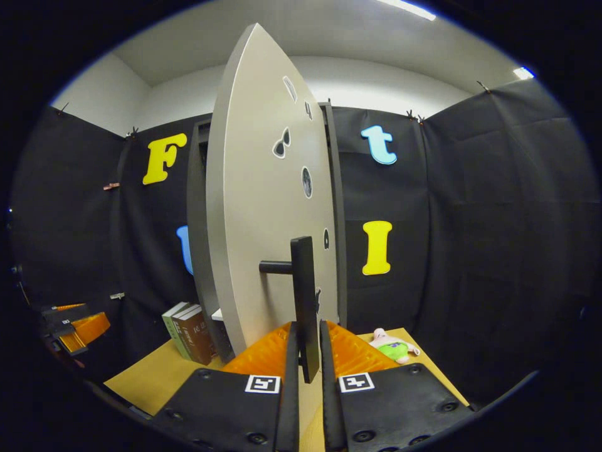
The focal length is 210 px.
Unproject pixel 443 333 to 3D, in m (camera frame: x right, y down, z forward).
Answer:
(0.811, 0.693, 0.780)

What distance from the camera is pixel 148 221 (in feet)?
2.466

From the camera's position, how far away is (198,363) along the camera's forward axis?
14.73 inches

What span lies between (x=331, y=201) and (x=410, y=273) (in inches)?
35.82

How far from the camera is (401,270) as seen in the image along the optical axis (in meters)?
1.026

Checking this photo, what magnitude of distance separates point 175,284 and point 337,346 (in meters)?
0.945

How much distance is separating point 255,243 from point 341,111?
1241 mm

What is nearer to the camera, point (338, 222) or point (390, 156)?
point (338, 222)

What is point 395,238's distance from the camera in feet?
3.358

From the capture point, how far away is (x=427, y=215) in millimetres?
1028

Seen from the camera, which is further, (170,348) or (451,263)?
(451,263)

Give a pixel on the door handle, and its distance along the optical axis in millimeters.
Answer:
(303, 301), 114 millimeters

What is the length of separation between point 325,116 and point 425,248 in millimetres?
1001

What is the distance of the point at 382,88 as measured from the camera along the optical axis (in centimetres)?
109.9

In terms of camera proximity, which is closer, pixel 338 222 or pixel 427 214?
pixel 338 222

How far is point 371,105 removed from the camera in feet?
3.532

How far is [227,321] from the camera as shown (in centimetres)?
10.4

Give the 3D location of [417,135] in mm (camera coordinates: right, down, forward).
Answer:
(764, -689, 1049)
